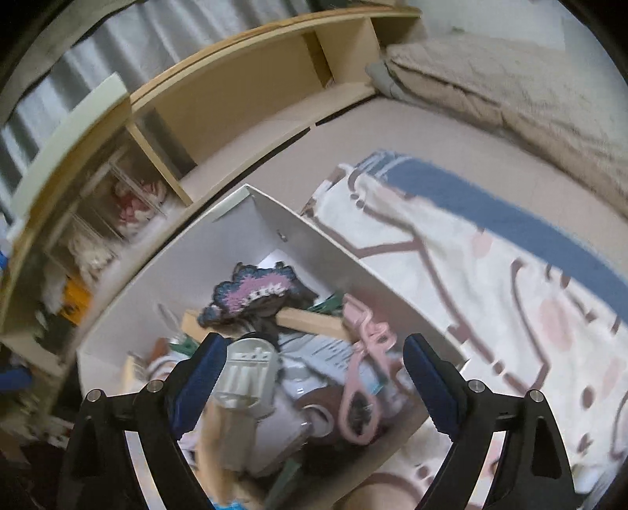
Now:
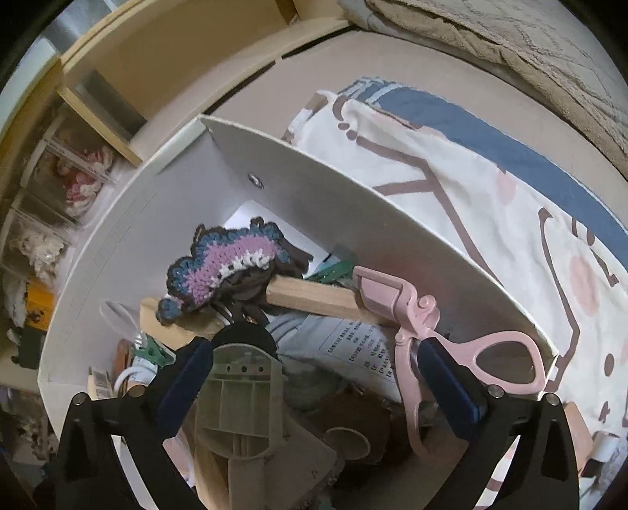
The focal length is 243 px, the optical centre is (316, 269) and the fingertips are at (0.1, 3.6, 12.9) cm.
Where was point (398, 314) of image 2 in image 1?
[358, 330]
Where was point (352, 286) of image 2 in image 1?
[340, 314]
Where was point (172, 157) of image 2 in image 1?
[224, 212]
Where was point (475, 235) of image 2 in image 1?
[449, 285]
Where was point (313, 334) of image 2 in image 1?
[306, 344]
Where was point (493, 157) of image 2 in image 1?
[476, 219]
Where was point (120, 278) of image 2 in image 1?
[173, 289]
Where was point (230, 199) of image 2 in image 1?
[263, 246]
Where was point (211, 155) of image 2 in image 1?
[252, 214]
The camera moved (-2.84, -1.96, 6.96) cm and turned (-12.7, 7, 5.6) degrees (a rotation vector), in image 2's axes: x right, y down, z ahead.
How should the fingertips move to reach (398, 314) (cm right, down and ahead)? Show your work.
Match in image 1: (358, 330)
Lens distortion: small
With the camera's turn undone = (358, 330) rotated by (12.7, -7, -5.6) degrees = (330, 272)
Parallax in x = 330 - 398 = -68 px
Pixels from centre = 330 - 316 = 14 px
Depth = (focal length * move right - pixels from centre * move ahead) / parallax = (243 * (-2.84) - 14 * 6.96) / (-68) = (-690.12 - 97.44) / (-68) = -787.56 / (-68) = 11.6 cm
Right of the camera ≈ 4.1 cm
Down from the camera ≈ 2.2 cm
From the fingertips = (right, down, depth) - fingertips = (4.1, 2.2, 11.6) - (0.1, 3.6, 12.9) = (4.0, -1.4, -1.3) cm
Would the fingertips close on that exact spot? maybe
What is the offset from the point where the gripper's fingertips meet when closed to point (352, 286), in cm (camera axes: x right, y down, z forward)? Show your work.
Match in image 1: (340, 314)
Lens distortion: small
With the camera's turn undone = (340, 314) rotated by (12.7, -7, -5.6) degrees = (312, 259)
Parallax in x = 312 - 352 = -40 px
Pixels from centre = 312 - 316 = -4 px
Depth = (focal length * move right - pixels from centre * move ahead) / parallax = (243 * (-2.84) - (-4) * 6.96) / (-40) = (-690.12 - (-27.84)) / (-40) = -662.28 / (-40) = 16.6 cm
Right of the camera = (x - centre x) * depth / focal length = (352 - 316) * 16.6 / 243 = 2.5 cm
Down from the camera = (y - centre y) * depth / focal length = (286 - 269) * 16.6 / 243 = 1.2 cm
From the fingertips = (right, down, depth) - fingertips = (2.5, 1.2, 16.6) - (0.1, 3.6, 12.9) = (2.4, -2.4, 3.7) cm
Would the fingertips close on that exact spot? no
